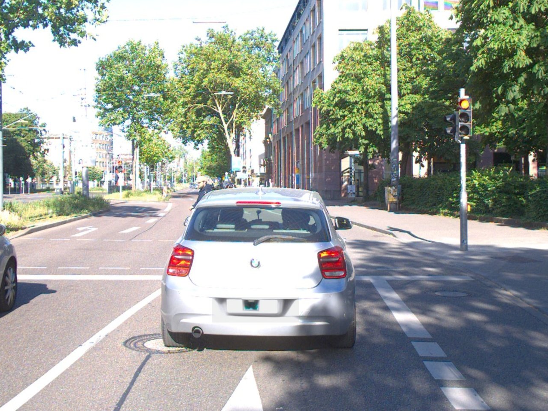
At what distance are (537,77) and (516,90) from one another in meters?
1.05

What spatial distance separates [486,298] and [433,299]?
76 centimetres

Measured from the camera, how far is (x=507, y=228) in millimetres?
20575

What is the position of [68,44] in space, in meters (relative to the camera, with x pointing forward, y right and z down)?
(19.62, -5.84, -4.37)

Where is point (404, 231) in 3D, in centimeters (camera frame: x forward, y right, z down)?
(2068, 390, 73)

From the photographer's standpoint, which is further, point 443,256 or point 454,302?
point 443,256

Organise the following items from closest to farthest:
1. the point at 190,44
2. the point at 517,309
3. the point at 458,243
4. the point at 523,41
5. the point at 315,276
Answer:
1. the point at 315,276
2. the point at 517,309
3. the point at 458,243
4. the point at 523,41
5. the point at 190,44

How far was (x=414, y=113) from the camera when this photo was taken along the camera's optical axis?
119ft

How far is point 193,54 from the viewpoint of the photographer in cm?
7799

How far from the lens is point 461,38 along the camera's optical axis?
28961 millimetres

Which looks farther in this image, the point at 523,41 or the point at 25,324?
the point at 523,41

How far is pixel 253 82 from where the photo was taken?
78907 millimetres

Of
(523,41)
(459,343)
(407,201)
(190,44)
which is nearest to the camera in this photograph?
(459,343)

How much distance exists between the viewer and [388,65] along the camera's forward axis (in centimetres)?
3736

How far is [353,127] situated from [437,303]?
2830 centimetres

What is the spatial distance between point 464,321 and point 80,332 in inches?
159

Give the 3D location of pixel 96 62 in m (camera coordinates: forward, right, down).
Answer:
(59.85, -15.40, -11.81)

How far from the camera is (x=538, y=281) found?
1054cm

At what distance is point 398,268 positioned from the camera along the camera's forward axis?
41.0ft

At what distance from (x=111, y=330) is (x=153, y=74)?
53.9m

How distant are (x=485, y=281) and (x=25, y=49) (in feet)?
49.1

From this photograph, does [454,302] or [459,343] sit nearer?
[459,343]

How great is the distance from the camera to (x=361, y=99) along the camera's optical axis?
36422 mm
